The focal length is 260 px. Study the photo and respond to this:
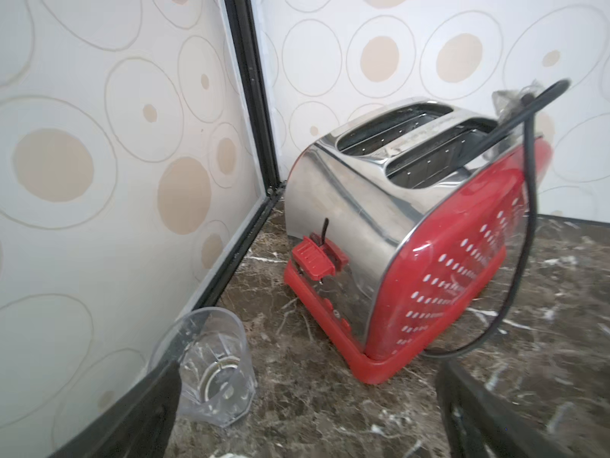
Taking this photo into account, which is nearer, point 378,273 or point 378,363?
point 378,273

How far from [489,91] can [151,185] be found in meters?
0.49

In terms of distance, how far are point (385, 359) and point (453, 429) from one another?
179mm

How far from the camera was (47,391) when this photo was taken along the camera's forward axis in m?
0.24

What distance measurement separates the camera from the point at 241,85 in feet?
1.49

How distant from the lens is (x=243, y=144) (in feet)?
1.63

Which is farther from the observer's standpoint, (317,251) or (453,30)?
(453,30)

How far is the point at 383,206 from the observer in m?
0.19

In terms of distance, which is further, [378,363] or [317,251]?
[378,363]

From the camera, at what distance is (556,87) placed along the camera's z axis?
17.2 cm

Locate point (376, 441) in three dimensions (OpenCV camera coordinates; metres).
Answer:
(0.068, 0.188, 0.241)

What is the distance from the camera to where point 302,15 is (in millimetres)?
391

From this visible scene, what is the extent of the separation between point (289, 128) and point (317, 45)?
14.5 cm

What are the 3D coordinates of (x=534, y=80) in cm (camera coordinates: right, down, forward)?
(32.3, -19.5, 35.6)

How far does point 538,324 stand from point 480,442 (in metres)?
0.33

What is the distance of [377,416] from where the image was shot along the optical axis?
25.5 centimetres

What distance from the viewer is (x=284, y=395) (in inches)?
10.81
